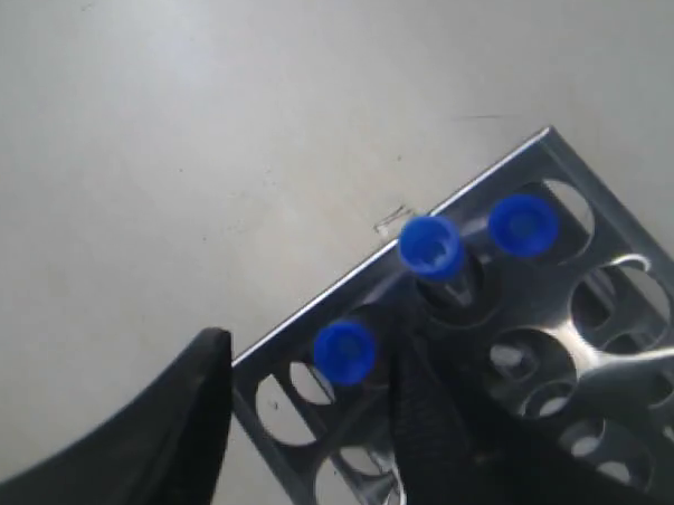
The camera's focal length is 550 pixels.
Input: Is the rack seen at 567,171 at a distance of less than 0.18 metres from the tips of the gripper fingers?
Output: yes
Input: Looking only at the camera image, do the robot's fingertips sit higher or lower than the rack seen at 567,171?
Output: lower
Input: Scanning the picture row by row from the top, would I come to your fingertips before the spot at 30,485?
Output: yes
